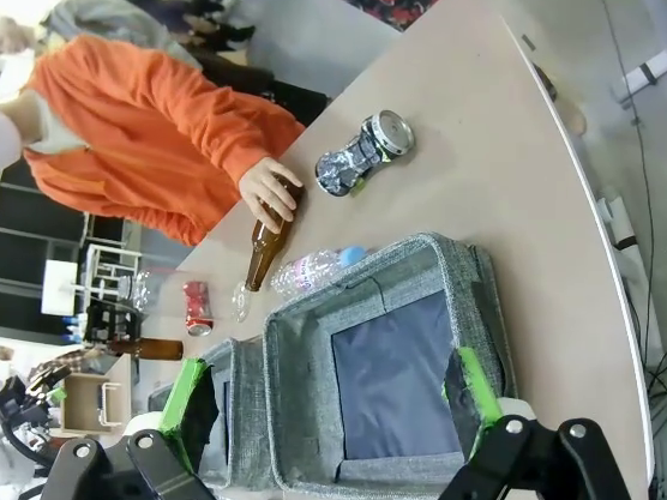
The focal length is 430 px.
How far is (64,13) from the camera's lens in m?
1.17

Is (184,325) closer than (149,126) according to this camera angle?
No

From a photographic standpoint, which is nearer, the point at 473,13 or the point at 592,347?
the point at 592,347

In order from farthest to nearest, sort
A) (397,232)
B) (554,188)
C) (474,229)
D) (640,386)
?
1. (397,232)
2. (474,229)
3. (554,188)
4. (640,386)

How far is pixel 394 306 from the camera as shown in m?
0.47

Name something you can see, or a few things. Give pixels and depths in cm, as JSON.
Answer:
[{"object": "Can basket", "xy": [461, 263], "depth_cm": 35.8}, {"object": "black-and-silver can", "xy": [364, 152], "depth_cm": 50.2}]

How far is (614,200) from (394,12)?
0.75 meters

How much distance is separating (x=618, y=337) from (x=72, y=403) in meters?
2.75

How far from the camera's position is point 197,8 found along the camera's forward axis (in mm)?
3552

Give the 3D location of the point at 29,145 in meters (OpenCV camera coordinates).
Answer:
(-0.633, -0.219, 0.734)

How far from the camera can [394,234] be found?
0.50m

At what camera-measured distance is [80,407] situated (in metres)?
2.21

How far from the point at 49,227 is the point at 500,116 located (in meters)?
6.63

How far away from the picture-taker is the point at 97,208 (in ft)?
2.98

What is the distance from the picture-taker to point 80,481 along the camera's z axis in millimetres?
75

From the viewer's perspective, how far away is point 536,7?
1246 mm

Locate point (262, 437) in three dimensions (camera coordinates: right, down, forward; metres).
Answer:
(-0.094, 0.250, 0.539)

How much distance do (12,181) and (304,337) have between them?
22.347 ft
